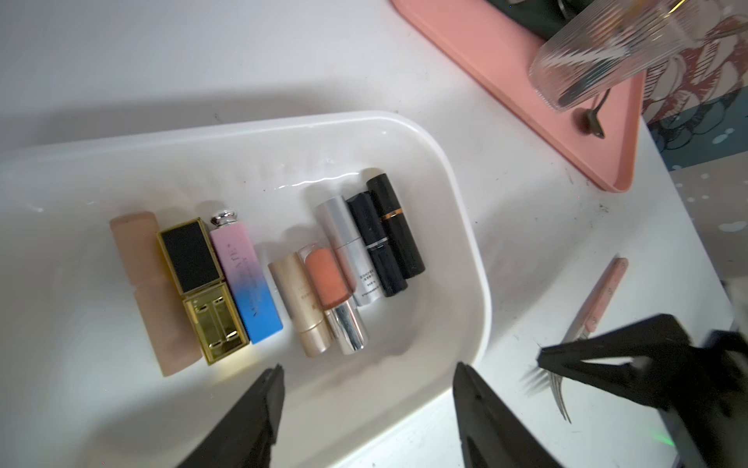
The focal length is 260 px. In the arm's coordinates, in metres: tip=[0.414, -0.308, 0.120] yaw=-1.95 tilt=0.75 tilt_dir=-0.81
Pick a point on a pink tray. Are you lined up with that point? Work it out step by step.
Pink tray: at (481, 39)
Spot straight below the gripper: (320, 334)
Error right in the image ≈ 0.171 m
Error up in the image ≈ 0.282 m
Image right, in the arm's axes = (cos(yaw), sin(yaw)) = (cos(-1.95), sin(-1.95)) = (-0.370, -0.929)
Image up, in the arm's axes = (-sin(yaw), cos(yaw)) = (0.929, -0.370)
Move = error right × image right + error up × image up = 0.171 × (-0.370, -0.929) + 0.282 × (0.929, -0.370) = (0.199, -0.263) m
Goal = tip + move = (0.414, -0.308) + (0.199, -0.263) = (0.613, -0.571) m
Distance to move = √(0.199² + (-0.263)²) = 0.330 m
Lined up (within 0.02 m)? 0.330 ≥ 0.02, so no
